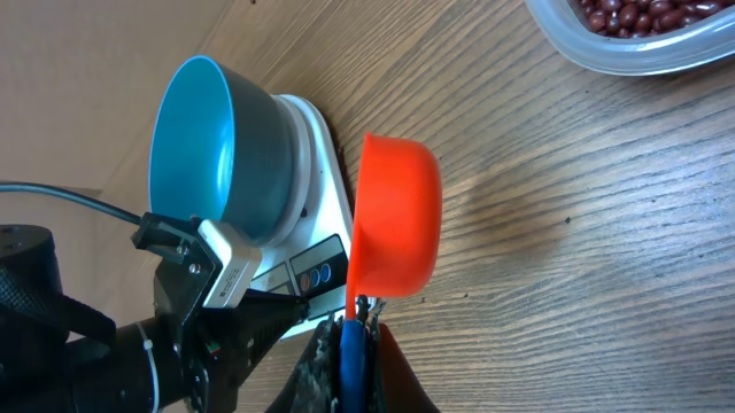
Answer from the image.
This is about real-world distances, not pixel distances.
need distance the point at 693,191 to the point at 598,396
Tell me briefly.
Somewhere around 0.109m.

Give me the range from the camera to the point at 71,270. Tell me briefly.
About 0.891m.

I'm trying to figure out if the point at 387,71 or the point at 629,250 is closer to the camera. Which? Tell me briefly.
The point at 629,250.

